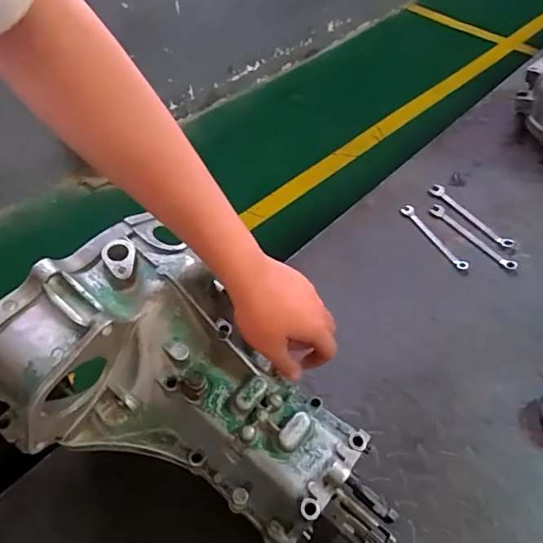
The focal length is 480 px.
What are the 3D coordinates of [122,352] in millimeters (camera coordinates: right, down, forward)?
(-127, 69, 405)

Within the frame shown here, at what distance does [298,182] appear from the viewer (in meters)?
1.82

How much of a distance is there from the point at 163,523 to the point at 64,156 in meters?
1.57

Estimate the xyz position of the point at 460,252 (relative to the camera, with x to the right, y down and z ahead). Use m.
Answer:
(0.304, -0.031, 0.766)

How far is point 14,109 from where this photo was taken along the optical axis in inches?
65.77

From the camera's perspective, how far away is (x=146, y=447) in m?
0.45

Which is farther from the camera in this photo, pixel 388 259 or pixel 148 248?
pixel 388 259

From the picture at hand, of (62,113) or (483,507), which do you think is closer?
(62,113)

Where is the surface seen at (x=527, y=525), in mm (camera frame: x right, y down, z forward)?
(278, 276, 518)

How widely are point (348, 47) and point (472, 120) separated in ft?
5.84

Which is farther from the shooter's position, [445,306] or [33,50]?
[445,306]

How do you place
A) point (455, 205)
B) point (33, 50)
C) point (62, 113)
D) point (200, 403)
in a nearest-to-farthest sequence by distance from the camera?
point (33, 50) → point (62, 113) → point (200, 403) → point (455, 205)

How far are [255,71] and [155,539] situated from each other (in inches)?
81.00

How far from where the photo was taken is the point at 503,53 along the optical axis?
2.40 metres

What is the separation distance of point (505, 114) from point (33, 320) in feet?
3.13

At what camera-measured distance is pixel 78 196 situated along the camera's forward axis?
182.3 cm

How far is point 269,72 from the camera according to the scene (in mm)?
2247

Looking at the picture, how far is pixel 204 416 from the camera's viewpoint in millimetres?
420

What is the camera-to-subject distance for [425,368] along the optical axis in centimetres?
64.7

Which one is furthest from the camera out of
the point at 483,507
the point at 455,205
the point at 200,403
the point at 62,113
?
the point at 455,205

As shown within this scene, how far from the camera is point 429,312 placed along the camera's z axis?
0.70m

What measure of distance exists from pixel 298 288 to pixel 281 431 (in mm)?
125

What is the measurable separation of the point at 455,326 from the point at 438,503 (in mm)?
245
